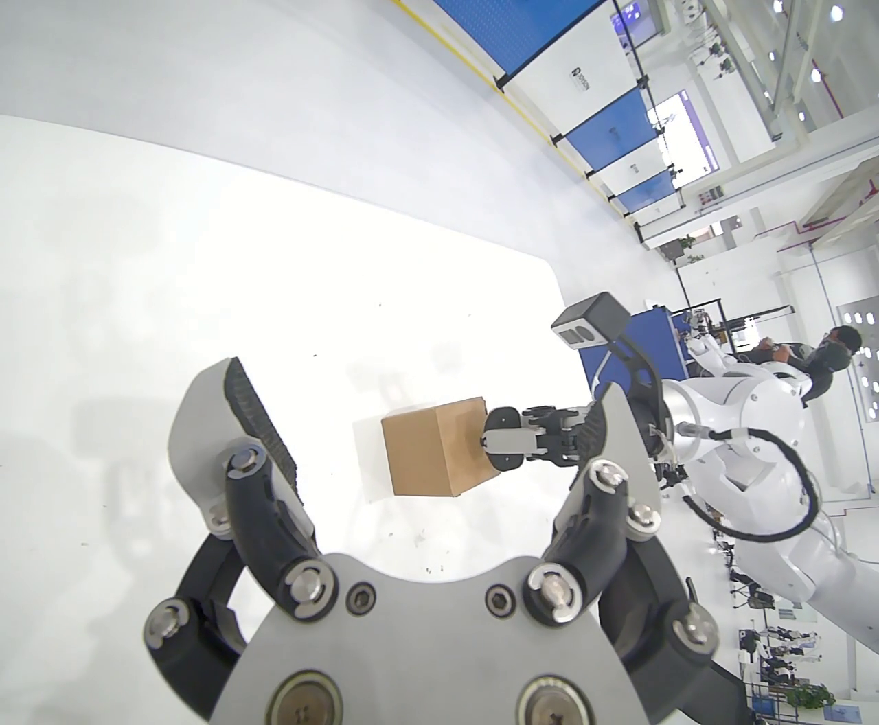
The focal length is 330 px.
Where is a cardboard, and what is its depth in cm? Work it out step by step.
Pixel: (435, 449)
Edge pixels: (431, 408), (448, 495)
Apparent size = √((448 − 431)² + (495 − 408)²) = 89 px
Physical size ≈ 8.0 cm
Distance = focal length × physical size ÷ apparent size = 330 × 8.0 ÷ 89 = 29.7 cm
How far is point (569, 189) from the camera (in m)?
3.883
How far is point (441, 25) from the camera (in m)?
2.341
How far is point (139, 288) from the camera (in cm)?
21.8
